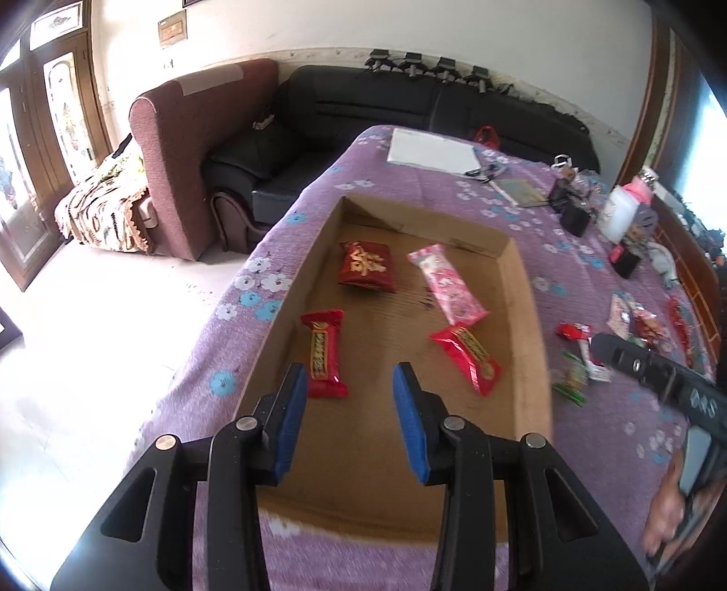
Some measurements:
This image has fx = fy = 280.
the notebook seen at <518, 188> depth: 44 centimetres
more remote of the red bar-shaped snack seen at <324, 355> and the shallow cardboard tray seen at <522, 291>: the shallow cardboard tray
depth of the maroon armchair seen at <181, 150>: 90 centimetres
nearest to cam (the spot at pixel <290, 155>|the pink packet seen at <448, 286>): the pink packet seen at <448, 286>
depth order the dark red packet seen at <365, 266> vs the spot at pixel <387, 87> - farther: the spot at pixel <387, 87>
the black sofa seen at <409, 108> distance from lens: 116 centimetres
